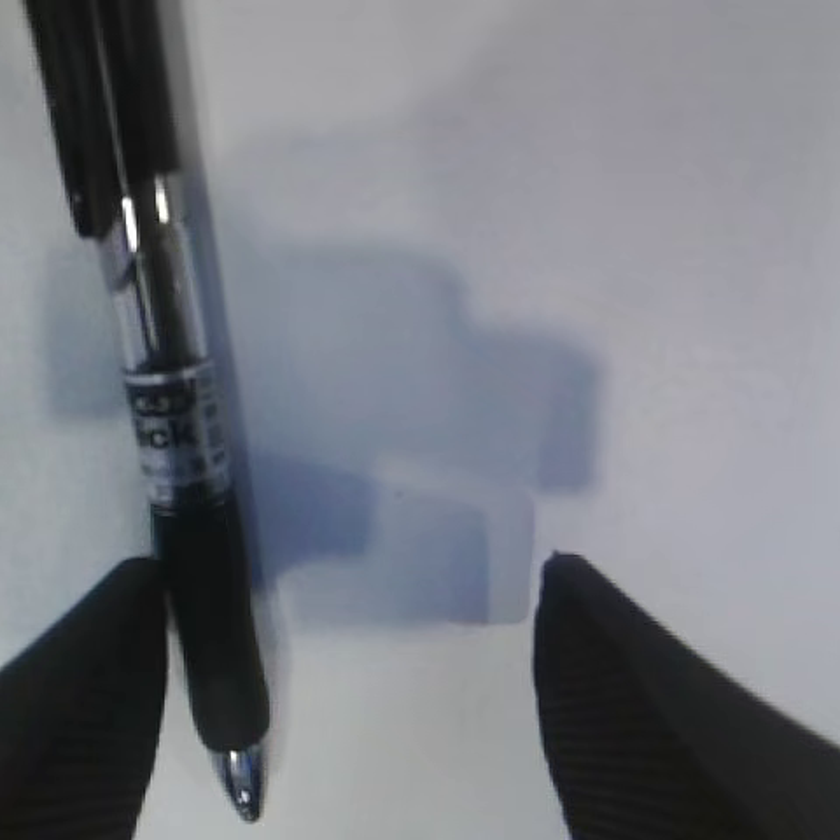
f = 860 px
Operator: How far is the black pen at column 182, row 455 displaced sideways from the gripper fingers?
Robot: Looks like 2.2 centimeters to the left.
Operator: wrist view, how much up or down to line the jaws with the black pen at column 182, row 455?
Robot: Shift 2.6 centimeters up to line up.
